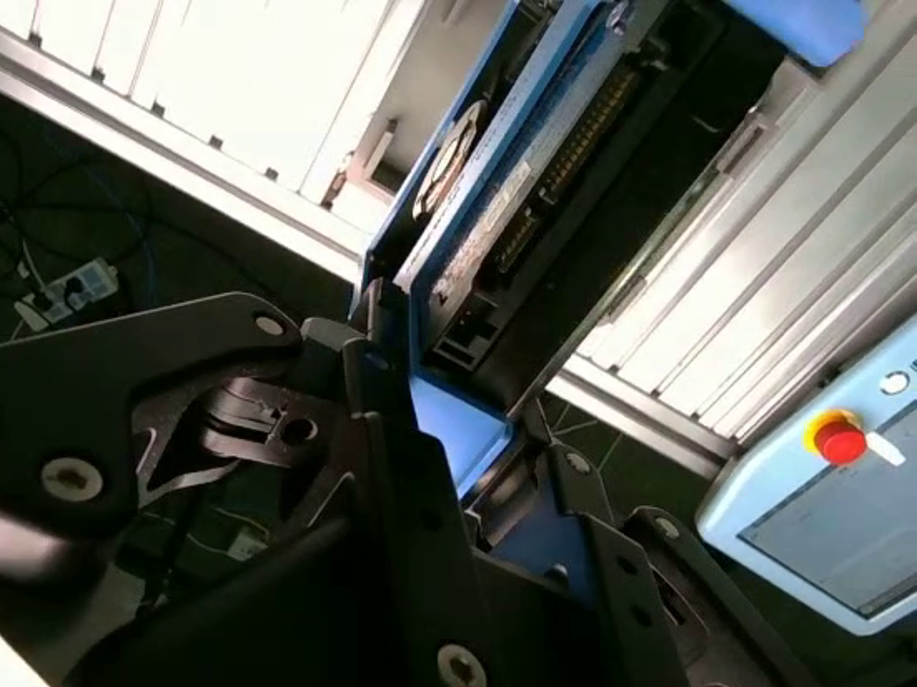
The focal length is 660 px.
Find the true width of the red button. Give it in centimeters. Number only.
3.0
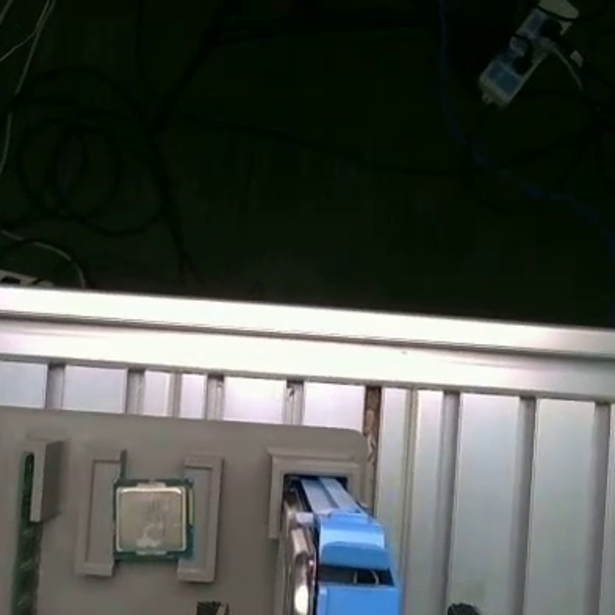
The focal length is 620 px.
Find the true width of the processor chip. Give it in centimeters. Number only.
3.4
